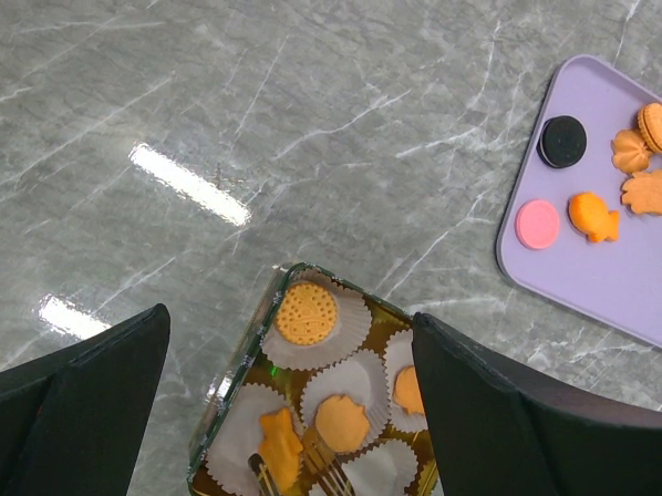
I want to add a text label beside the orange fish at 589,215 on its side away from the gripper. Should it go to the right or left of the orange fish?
right
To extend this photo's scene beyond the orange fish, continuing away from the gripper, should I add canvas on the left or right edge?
right
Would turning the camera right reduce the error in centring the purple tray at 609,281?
yes
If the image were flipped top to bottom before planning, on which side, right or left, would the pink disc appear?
right
